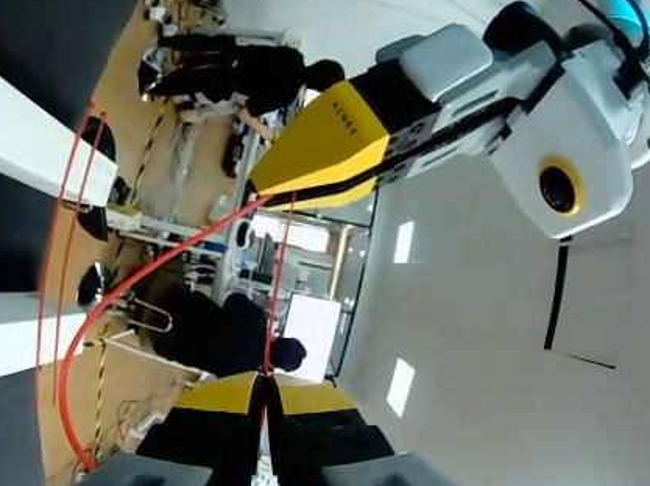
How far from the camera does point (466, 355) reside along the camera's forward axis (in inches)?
96.53

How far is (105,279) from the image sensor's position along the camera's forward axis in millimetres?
1645

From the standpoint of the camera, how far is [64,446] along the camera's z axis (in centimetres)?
126.9

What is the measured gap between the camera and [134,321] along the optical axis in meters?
1.409

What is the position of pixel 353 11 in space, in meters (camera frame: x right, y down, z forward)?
(0.333, -1.962, 2.314)

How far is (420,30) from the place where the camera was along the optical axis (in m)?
2.395

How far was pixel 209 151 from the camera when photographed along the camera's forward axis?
3.162 metres

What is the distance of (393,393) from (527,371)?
228.4cm

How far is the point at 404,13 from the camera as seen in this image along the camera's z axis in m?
2.213

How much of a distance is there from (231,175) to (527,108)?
13.881 ft

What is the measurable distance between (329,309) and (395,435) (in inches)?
83.37

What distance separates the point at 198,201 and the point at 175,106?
1.229 meters

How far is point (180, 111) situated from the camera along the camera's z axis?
204.0 centimetres

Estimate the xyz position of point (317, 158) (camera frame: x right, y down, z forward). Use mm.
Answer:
(-2, -28, 107)

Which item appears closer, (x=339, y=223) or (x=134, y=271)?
(x=134, y=271)

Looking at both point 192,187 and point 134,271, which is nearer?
point 134,271

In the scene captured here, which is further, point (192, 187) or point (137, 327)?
point (192, 187)

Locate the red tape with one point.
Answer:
(134, 281)
